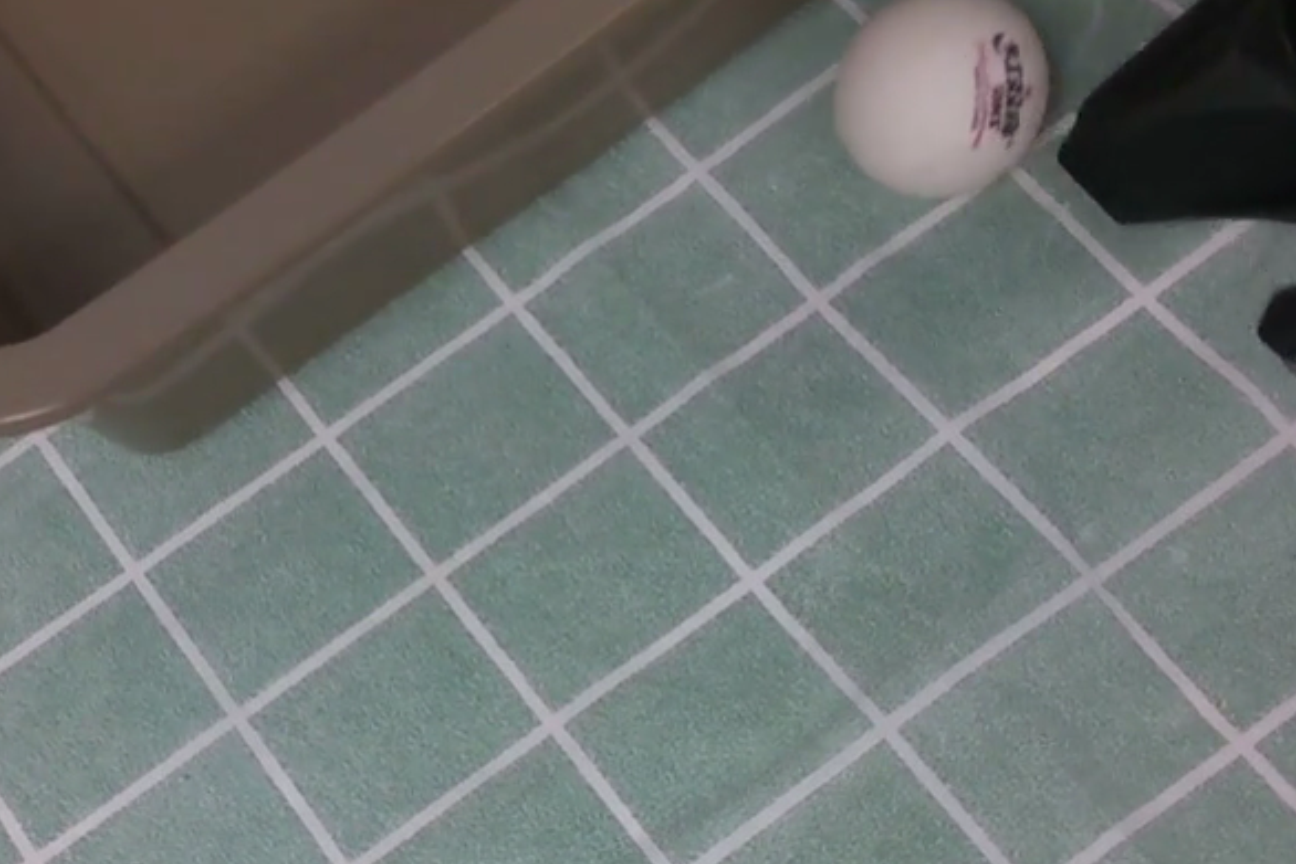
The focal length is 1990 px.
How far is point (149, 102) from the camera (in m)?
0.443
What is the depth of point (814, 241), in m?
0.410
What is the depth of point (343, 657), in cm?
39.3
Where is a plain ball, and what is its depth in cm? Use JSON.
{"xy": [943, 69], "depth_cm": 38.9}
